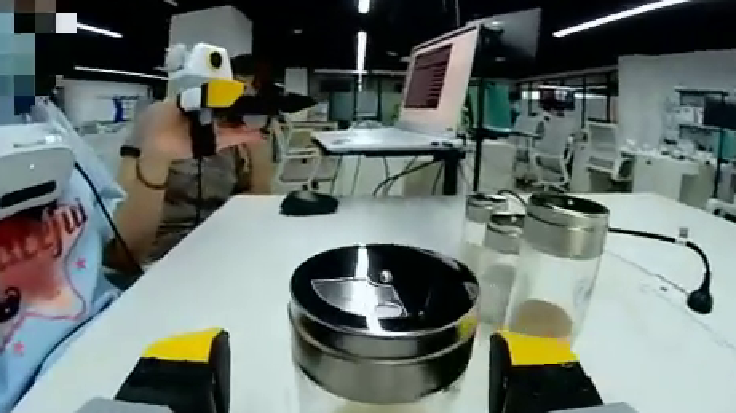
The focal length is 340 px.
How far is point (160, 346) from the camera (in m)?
0.08
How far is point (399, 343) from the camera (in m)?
0.07
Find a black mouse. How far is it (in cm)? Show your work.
Position in the image: (299, 201)
Opposite edges: (281, 203), (337, 203)
Apparent size = 337 - 281 = 56 px
True size ≈ 9.7 cm
Distance = focal length * true size / apparent size = 340 * 9.7 / 56 = 58.9 cm
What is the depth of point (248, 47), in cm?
485.1
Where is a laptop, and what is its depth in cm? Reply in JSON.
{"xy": [438, 74], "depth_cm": 73.3}
